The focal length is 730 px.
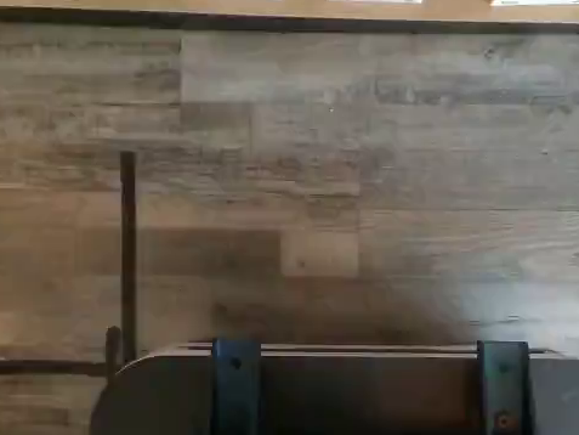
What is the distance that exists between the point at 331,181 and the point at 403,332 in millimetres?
225

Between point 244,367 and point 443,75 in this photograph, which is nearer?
point 244,367

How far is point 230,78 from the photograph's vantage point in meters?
1.01

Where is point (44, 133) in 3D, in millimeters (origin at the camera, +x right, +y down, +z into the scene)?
(-333, -114, 1020)

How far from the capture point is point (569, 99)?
3.221 ft

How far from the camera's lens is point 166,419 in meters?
0.65

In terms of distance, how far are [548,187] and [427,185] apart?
0.16 metres

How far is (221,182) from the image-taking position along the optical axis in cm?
100.2

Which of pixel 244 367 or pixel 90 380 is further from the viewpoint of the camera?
pixel 90 380

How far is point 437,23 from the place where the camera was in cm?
95.4

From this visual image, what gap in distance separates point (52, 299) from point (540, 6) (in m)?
0.74

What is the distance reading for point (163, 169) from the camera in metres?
1.01

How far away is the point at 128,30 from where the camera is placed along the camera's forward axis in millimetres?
1022

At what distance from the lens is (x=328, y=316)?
982 mm

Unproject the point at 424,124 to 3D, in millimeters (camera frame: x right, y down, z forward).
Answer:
(182, -125, 989)

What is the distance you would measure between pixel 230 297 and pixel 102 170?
244 millimetres

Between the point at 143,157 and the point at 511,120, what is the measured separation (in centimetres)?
50.0

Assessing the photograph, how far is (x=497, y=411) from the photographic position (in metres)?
0.60

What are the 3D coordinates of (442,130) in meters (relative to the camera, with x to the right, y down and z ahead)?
(0.207, -0.117, 0.988)

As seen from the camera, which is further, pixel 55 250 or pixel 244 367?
pixel 55 250

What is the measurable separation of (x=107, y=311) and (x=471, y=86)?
0.58 metres
